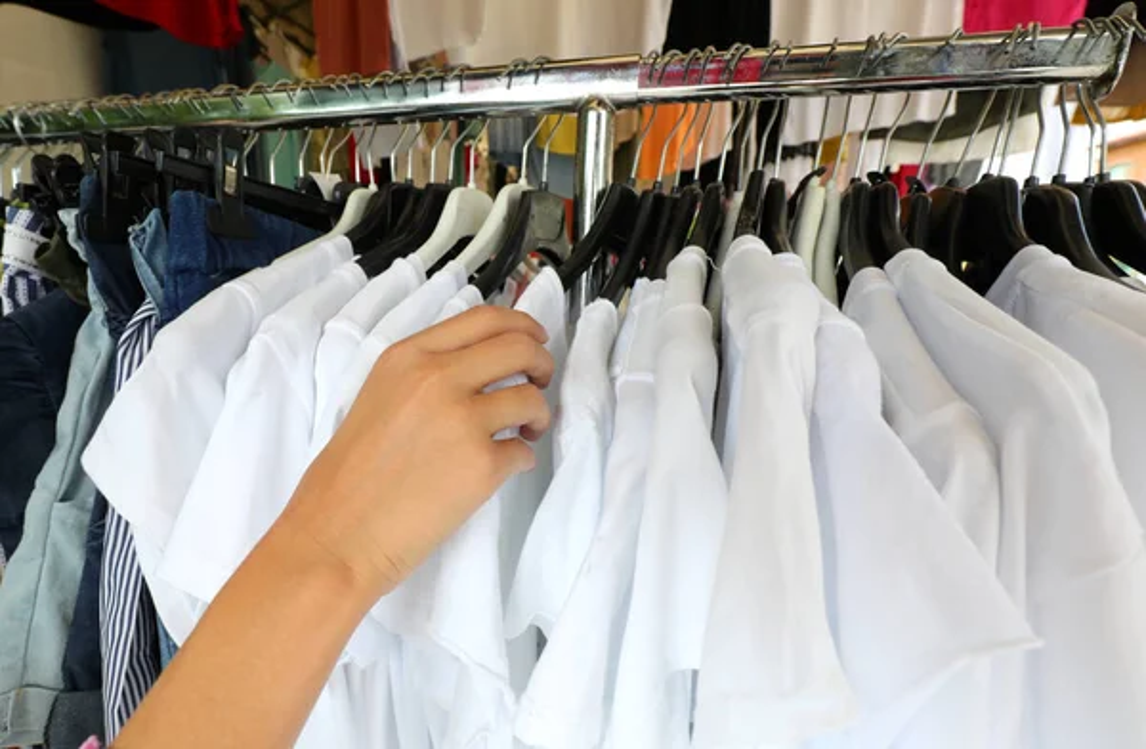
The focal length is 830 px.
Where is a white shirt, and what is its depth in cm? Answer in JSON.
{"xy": [188, 409], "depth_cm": 62.2}
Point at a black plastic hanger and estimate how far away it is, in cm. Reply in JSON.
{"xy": [636, 245], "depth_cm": 72.8}
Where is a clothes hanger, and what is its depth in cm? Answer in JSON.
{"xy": [992, 218], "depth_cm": 66.1}
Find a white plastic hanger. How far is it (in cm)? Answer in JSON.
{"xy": [497, 214], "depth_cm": 76.5}
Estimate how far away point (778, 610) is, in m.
0.432
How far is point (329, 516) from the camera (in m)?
0.526
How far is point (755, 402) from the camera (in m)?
0.477
